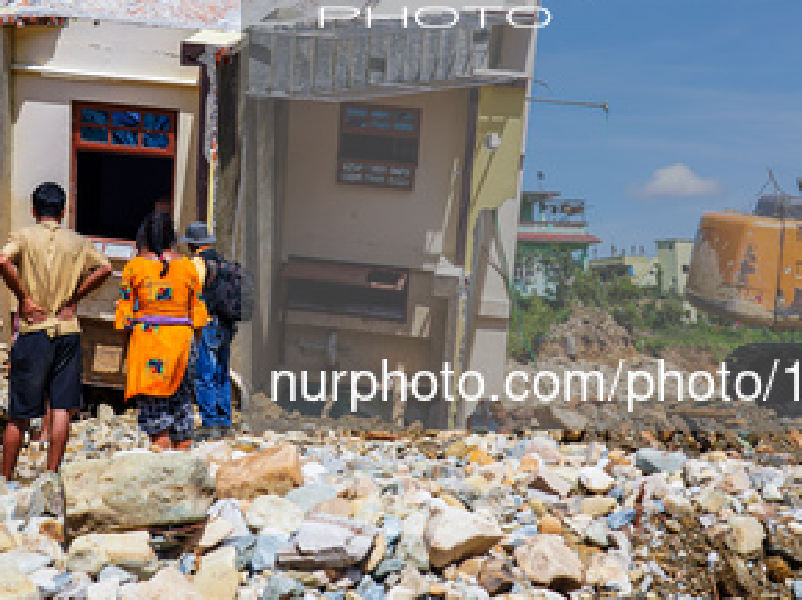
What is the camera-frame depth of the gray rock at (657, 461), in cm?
761.3
